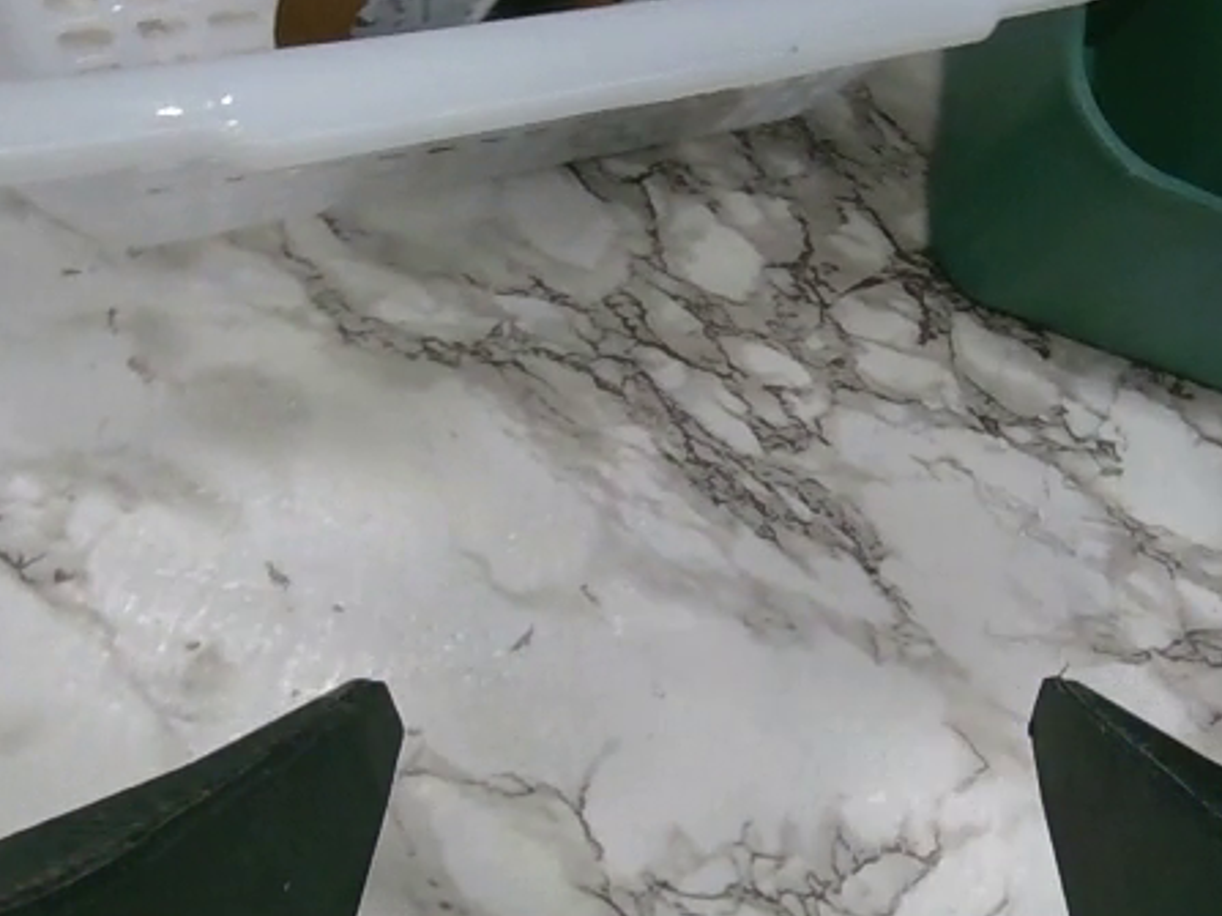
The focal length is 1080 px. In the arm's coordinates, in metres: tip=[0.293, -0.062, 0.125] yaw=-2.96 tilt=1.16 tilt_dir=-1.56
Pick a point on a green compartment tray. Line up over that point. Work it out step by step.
Green compartment tray: pixel (1201, 154)
Going straight down, the gripper lands at: (555, 765)
Error right in the image ≈ 0.152 m
Error up in the image ≈ 0.162 m
Image right, in the arm's axes = (cos(yaw), sin(yaw)) = (cos(-2.96), sin(-2.96)) = (-0.984, -0.181)
Image up, in the arm's axes = (-sin(yaw), cos(yaw)) = (0.181, -0.984)
Move = error right × image right + error up × image up = 0.152 × (-0.984, -0.181) + 0.162 × (0.181, -0.984) = (-0.120, -0.187) m
Target = tip + move = (0.293, -0.062) + (-0.120, -0.187) = (0.173, -0.249) m
Distance to move = √((-0.120)² + (-0.187)²) = 0.222 m
Lined up to begin with (within 0.02 m)? 0.222 ≥ 0.02, so no
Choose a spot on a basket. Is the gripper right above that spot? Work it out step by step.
Basket: pixel (157, 127)
Going straight down, the gripper lands at: (555, 765)
Error right in the image ≈ -0.080 m
Error up in the image ≈ 0.075 m
Image right, in the arm's axes = (cos(yaw), sin(yaw)) = (cos(-2.96), sin(-2.96)) = (-0.984, -0.181)
Image up, in the arm's axes = (-sin(yaw), cos(yaw)) = (0.181, -0.984)
Move = error right × image right + error up × image up = -0.080 × (-0.984, -0.181) + 0.075 × (0.181, -0.984) = (0.092, -0.059) m
Target = tip + move = (0.293, -0.062) + (0.092, -0.059) = (0.385, -0.121) m
Distance to move = √(0.092² + (-0.059)²) = 0.109 m
Lined up (within 0.02 m)? 0.109 ≥ 0.02, so no
